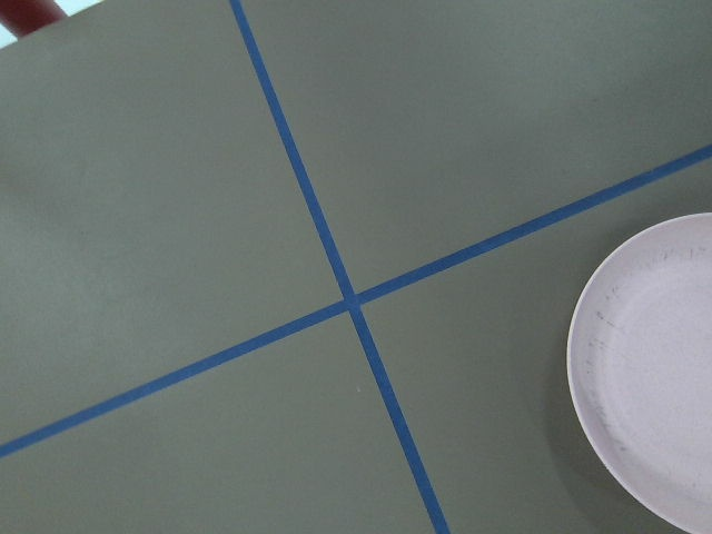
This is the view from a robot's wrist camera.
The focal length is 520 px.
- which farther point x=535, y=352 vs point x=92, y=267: point x=92, y=267
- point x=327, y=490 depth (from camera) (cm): 40.3
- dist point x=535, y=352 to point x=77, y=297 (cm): 40.0
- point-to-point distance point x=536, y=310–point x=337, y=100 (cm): 25.8
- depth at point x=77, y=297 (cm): 46.8
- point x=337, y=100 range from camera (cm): 48.0
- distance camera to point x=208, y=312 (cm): 44.9
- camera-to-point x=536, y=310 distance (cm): 41.5
